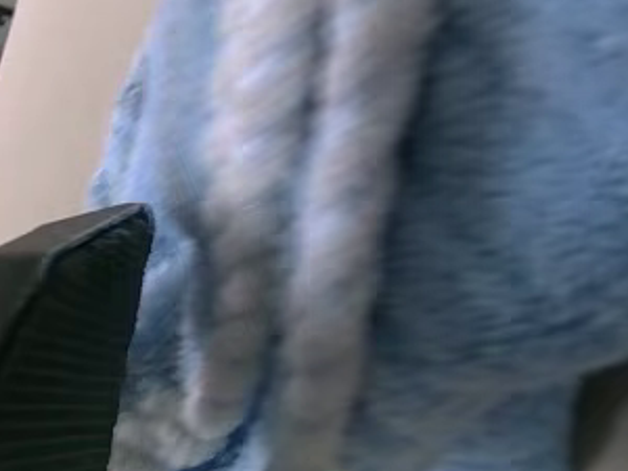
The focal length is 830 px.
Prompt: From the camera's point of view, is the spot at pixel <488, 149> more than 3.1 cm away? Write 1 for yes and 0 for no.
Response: 1

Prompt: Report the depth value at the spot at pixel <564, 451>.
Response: 12.1 cm

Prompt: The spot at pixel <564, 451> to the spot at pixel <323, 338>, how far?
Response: 6.1 cm

